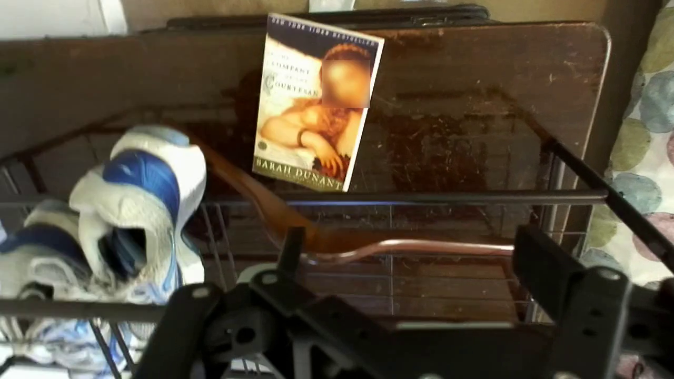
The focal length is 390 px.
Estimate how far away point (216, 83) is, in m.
0.522
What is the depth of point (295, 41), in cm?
47.0
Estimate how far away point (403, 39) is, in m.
0.474
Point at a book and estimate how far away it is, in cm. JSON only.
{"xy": [321, 57], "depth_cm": 47.3}
